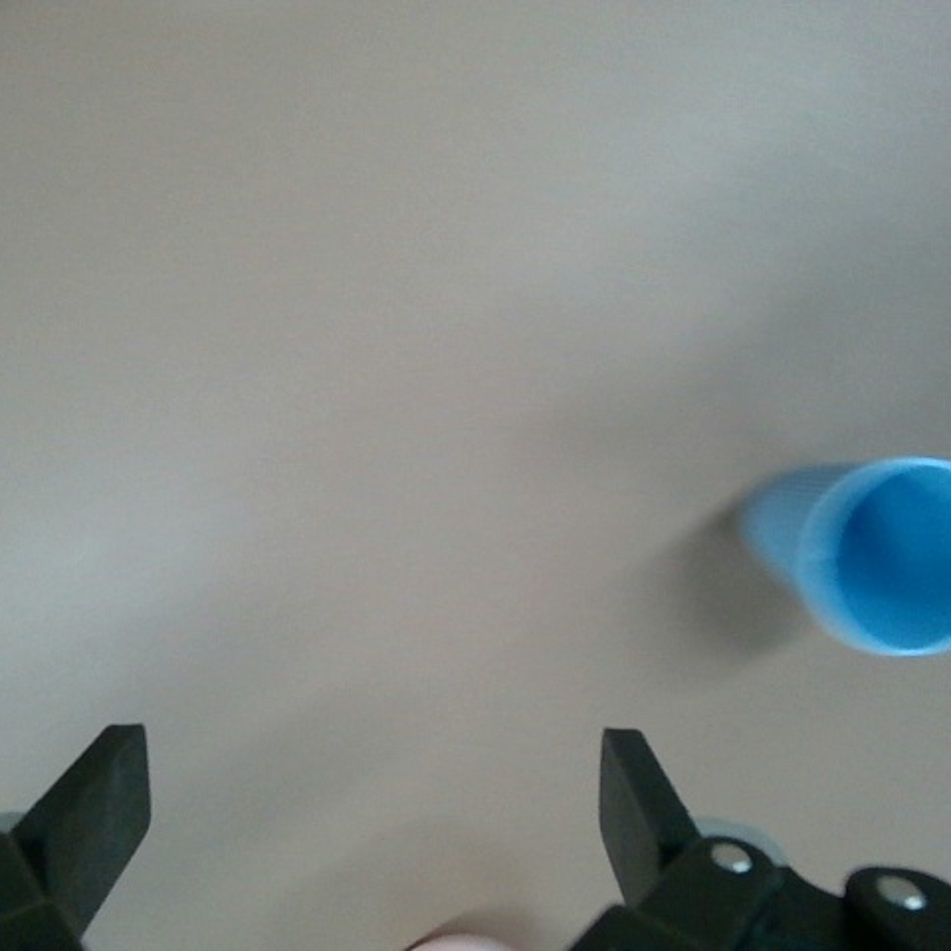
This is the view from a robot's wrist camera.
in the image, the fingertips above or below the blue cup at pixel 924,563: Below
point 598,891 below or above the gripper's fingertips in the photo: Below
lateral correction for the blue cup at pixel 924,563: Right
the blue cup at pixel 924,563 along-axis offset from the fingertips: 185 millimetres
